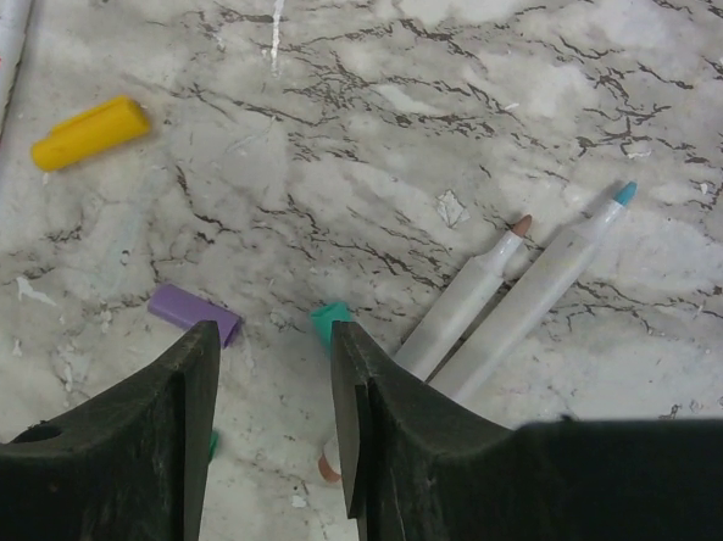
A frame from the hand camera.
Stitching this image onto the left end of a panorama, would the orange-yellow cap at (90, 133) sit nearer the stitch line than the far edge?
no
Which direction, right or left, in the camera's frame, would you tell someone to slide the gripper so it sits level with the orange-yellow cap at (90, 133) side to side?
left
